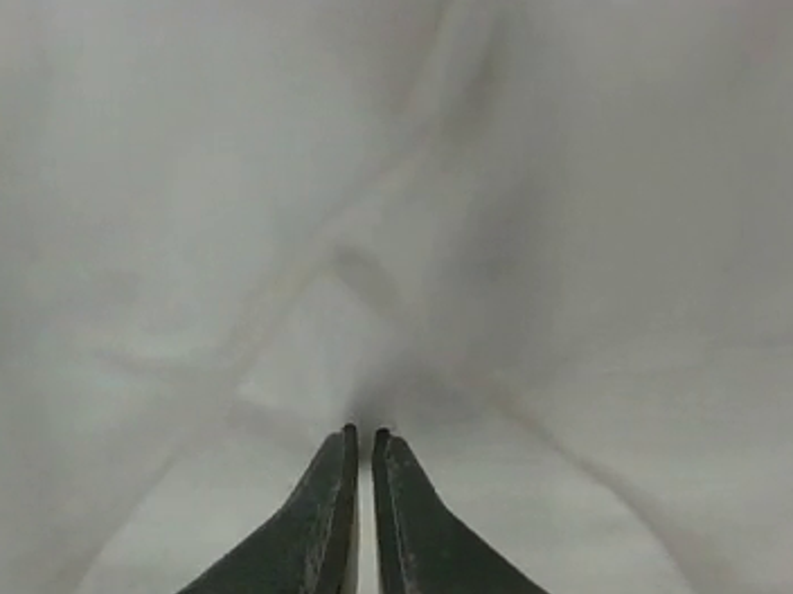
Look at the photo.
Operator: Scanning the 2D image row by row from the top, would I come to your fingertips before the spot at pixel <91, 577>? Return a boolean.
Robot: True
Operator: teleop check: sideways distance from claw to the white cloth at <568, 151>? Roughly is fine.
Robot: Right by 0.03 meters
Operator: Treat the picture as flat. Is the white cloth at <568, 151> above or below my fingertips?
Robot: Above
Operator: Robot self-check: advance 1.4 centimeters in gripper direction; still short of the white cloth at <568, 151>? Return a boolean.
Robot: True
